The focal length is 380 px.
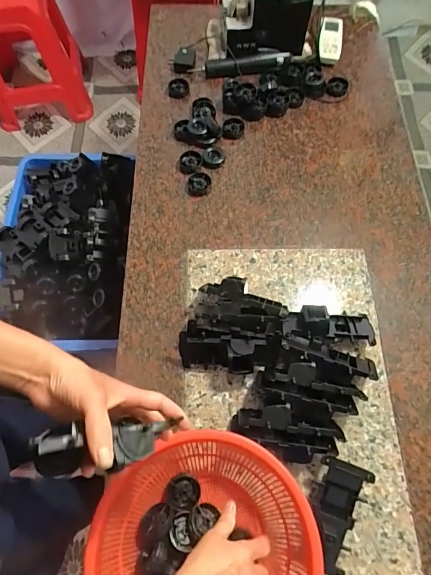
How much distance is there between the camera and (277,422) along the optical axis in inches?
21.49

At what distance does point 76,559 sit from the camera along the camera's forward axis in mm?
1032

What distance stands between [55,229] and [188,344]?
54.5 cm

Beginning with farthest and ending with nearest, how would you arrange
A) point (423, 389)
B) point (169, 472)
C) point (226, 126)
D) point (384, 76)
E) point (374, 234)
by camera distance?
1. point (384, 76)
2. point (226, 126)
3. point (374, 234)
4. point (423, 389)
5. point (169, 472)

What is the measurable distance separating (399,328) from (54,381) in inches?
22.08

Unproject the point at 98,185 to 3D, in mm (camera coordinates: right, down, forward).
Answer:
(-338, -295, 1110)

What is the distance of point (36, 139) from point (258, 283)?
148.7 centimetres

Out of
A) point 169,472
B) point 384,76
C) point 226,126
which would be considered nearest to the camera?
point 169,472

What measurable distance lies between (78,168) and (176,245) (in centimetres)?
48.1

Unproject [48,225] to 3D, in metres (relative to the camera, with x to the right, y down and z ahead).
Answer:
(-0.415, -0.154, 0.955)

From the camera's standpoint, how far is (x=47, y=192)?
1.069 meters

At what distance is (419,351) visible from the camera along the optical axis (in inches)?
25.47

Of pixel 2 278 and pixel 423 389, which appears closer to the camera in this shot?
pixel 423 389

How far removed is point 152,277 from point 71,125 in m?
1.392

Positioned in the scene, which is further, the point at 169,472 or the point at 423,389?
the point at 423,389

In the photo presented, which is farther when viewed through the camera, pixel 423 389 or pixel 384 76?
pixel 384 76

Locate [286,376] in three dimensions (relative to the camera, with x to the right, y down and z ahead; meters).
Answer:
(0.106, 0.133, 0.572)

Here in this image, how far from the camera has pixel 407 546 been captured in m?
0.532

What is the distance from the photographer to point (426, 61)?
2014 mm

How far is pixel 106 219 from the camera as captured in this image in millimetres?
1043

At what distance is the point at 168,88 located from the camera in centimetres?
88.6

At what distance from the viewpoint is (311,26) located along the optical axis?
1.022 m

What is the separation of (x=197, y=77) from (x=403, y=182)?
0.542 meters
